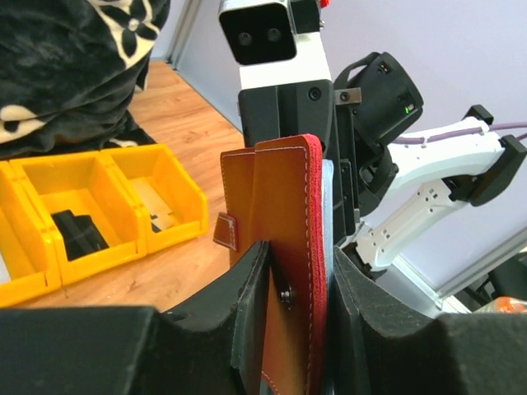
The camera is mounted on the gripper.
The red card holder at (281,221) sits 3.0 centimetres from the gripper's fingertips.
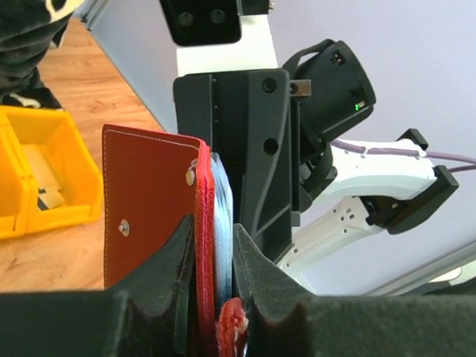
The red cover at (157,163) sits 3.9 centimetres from the gripper's fingertips.
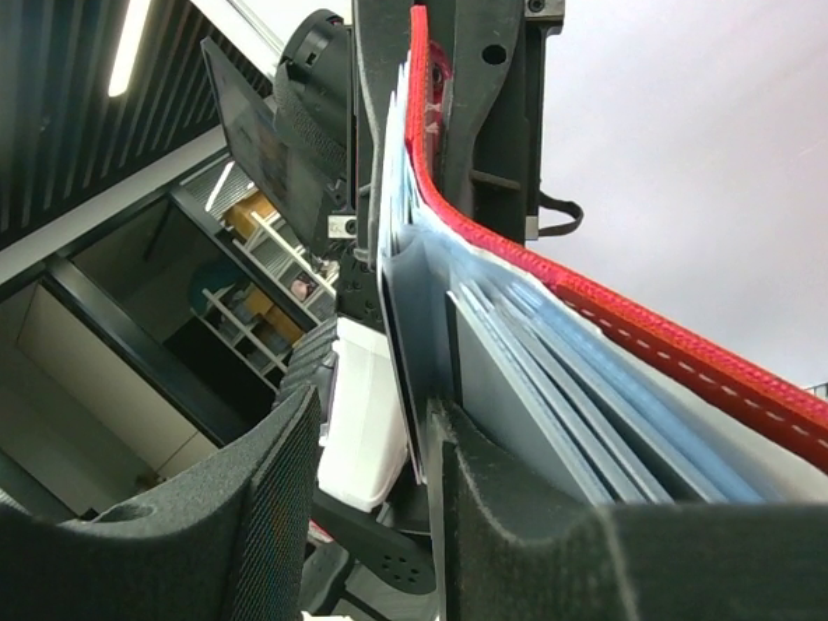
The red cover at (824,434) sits 9.2 centimetres from the gripper's fingertips.
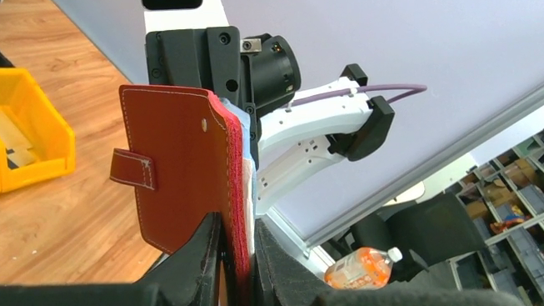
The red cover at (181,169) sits 3.8 centimetres from the gripper's fingertips.
